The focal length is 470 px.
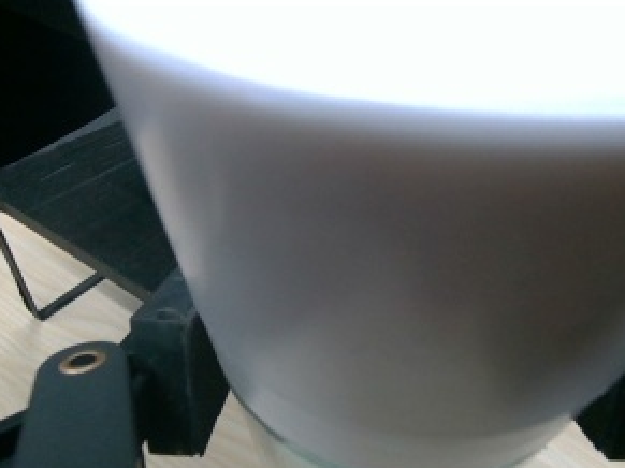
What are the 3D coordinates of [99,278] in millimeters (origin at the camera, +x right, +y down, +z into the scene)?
(-210, 44, 477)

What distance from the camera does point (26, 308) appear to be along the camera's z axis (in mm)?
435

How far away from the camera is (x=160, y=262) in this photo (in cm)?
29.4

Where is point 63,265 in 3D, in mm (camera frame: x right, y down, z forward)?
(-252, 32, 490)

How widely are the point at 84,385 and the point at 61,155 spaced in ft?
1.198

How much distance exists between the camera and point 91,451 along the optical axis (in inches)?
2.11

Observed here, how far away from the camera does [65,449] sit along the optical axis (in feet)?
0.178

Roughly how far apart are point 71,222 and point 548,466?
1.213 feet

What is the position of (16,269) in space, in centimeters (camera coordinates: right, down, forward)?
(-24.8, 3.0, 40.7)

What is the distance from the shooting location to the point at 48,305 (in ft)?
1.454

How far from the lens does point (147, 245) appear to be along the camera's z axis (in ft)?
1.002

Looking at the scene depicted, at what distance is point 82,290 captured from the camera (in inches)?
18.21

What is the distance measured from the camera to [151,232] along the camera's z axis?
0.314 metres

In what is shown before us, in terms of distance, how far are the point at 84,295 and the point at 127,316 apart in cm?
5.2

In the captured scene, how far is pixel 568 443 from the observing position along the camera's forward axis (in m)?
0.330

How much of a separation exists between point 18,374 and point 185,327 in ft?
1.308
